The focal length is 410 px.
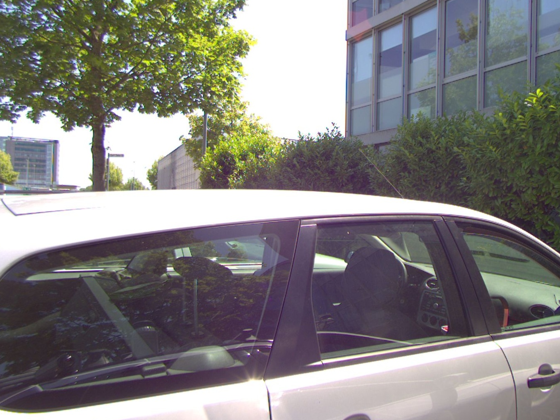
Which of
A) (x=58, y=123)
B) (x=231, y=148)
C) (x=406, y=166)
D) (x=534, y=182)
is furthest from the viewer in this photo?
(x=231, y=148)

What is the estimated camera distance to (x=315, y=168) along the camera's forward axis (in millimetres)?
8767

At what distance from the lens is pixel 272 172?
397 inches

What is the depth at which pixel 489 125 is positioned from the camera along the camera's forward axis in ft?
18.1

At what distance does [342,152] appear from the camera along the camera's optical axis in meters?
9.13

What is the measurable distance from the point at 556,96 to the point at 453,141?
2050 mm

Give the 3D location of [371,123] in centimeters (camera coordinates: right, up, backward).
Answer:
(292, 266, -1290)

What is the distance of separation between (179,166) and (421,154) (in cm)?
5110

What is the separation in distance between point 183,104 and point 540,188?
7744 mm

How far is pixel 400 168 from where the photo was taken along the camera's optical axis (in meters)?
7.71

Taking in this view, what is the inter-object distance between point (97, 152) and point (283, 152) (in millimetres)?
4219

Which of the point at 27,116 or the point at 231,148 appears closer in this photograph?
the point at 27,116

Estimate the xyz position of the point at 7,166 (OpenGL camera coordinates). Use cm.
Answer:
(-4979, 763, -7555)

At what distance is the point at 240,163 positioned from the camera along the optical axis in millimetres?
11754

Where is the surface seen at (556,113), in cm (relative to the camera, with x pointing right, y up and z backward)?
(327, 110, -472)

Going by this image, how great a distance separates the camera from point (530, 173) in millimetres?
4960

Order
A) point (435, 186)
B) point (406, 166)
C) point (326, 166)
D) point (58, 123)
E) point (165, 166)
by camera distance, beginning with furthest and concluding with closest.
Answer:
1. point (165, 166)
2. point (58, 123)
3. point (326, 166)
4. point (406, 166)
5. point (435, 186)

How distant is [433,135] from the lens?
22.8 ft

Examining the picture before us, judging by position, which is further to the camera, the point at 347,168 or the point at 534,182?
the point at 347,168

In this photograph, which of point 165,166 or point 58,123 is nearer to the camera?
point 58,123

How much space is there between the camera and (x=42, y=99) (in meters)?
10.5

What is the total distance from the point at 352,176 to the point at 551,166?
459 centimetres

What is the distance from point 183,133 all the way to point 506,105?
16460mm
